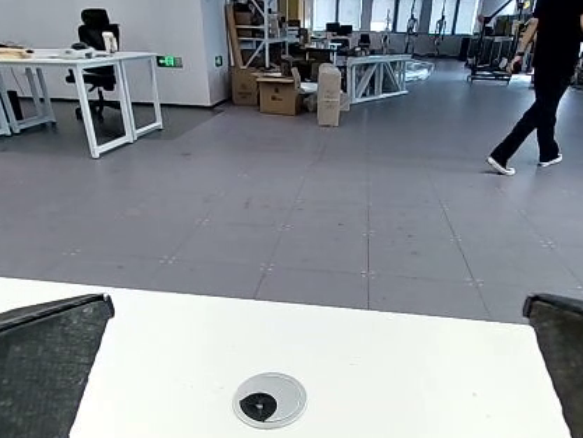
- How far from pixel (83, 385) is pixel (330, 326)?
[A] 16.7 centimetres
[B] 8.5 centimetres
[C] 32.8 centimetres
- [C]
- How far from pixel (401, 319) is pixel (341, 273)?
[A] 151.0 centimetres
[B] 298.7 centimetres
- [A]
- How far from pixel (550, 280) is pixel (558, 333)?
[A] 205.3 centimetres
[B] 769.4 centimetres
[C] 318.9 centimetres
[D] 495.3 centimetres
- [A]
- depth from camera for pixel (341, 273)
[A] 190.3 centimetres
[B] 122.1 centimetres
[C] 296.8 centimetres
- [A]
